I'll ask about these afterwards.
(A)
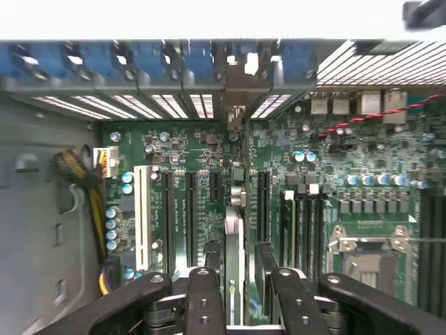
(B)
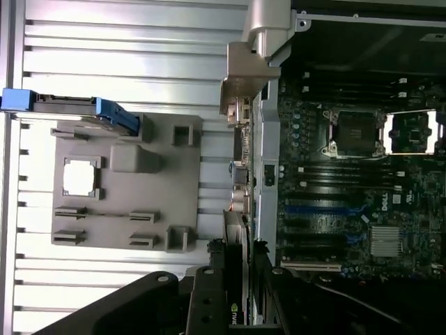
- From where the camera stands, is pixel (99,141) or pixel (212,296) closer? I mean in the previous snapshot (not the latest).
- Pixel (212,296), it seems.
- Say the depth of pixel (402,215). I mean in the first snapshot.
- That's 9.5 inches.
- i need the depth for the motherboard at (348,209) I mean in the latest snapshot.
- About 16.1 inches from the camera.
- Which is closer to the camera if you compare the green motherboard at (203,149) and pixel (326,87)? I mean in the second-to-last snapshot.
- pixel (326,87)
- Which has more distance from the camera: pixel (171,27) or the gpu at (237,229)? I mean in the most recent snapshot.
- Pixel (171,27), by depth.
